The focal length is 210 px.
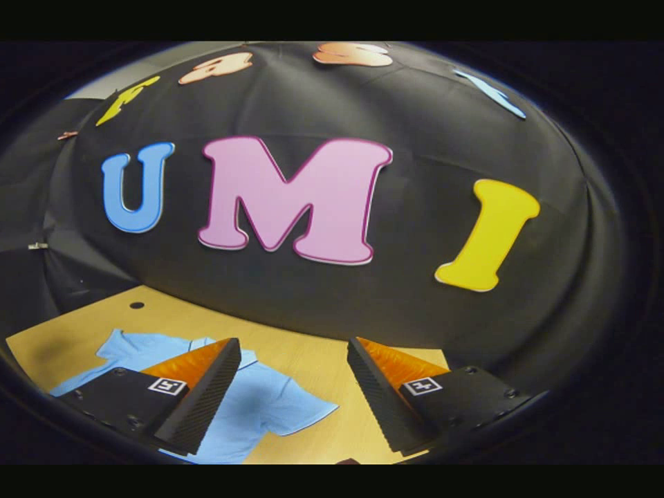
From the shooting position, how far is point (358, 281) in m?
0.457

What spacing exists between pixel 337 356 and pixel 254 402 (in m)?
0.306

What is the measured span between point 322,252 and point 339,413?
41.0 centimetres

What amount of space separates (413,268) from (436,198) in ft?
0.588

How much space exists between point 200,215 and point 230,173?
0.136m

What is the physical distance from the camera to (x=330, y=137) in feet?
1.093

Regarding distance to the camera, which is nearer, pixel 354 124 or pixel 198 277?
pixel 354 124

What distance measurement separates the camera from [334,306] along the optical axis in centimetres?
48.8

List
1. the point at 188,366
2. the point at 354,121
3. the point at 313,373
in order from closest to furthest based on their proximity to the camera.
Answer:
1. the point at 188,366
2. the point at 354,121
3. the point at 313,373

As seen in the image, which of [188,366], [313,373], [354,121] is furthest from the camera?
[313,373]

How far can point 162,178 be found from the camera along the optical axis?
34.5 centimetres

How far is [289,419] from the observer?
24.2 cm

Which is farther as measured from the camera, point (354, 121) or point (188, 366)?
point (354, 121)

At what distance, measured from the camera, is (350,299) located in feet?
1.567

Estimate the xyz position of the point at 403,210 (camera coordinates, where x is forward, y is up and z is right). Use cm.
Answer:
(38.3, 8.5, 14.2)

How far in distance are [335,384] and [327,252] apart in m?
0.370

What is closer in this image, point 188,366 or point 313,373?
point 188,366

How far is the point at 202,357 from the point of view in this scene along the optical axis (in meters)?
0.089

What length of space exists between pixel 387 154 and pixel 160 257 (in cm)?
64.4

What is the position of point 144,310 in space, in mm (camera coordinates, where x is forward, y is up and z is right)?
(436, -220, -601)

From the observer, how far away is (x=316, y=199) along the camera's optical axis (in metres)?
0.383

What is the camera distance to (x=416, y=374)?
0.083 metres

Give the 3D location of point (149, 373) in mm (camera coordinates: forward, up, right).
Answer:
(52, -71, -88)
